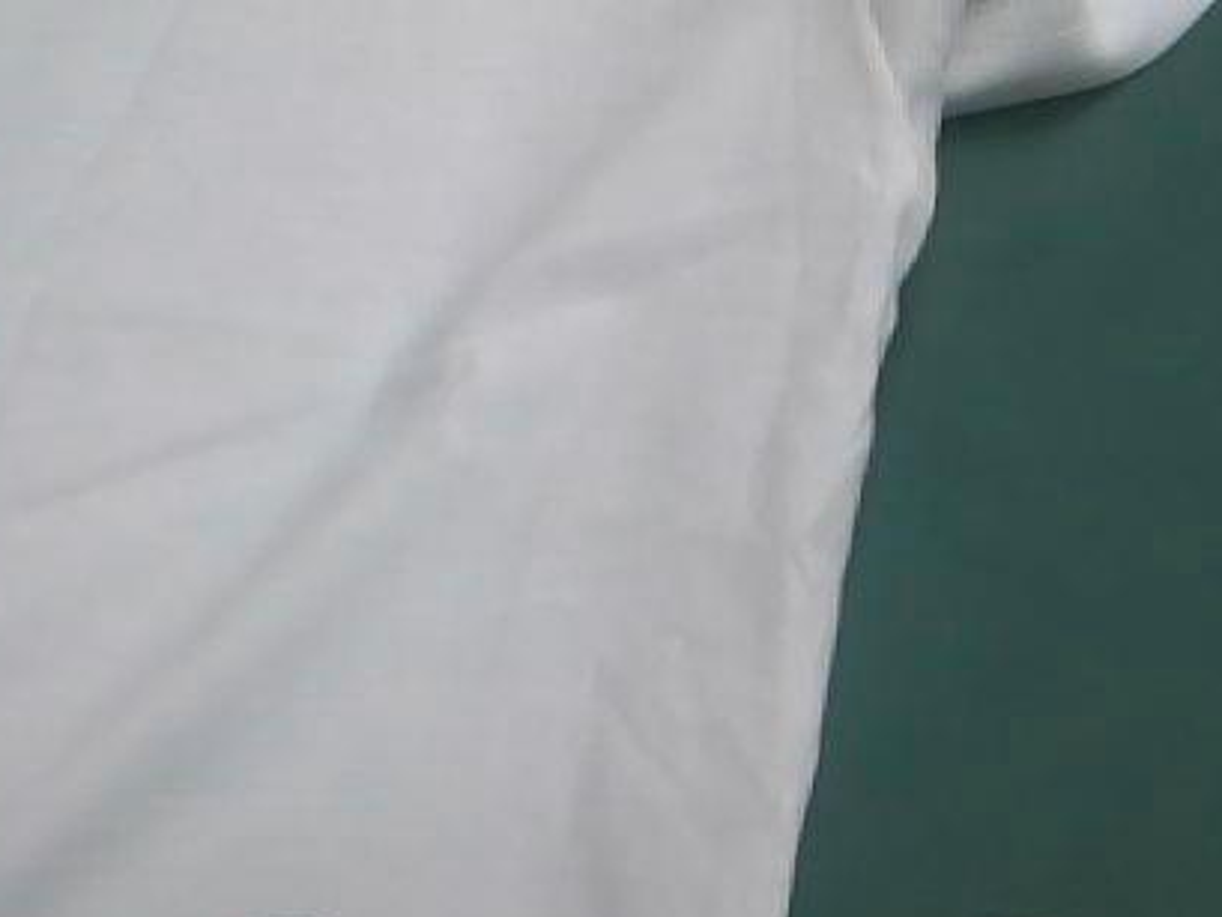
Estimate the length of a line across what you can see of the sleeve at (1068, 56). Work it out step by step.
Real size ≈ 4.0 cm
Edge pixels: (951, 56), (1157, 56)
Size in the image = 1157 - 951 = 206 px
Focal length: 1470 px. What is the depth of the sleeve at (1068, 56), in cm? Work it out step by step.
Depth = focal length × real size / size in the image = 1470 × 4.0 / 206 = 28.5 cm
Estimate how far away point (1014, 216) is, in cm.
26.9
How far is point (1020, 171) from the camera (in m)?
0.272
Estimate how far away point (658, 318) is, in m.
0.254
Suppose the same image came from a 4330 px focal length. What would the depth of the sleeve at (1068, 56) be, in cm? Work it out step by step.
Depth = focal length × real size / size in the image = 4330 × 4.0 / 206 = 84.1 cm
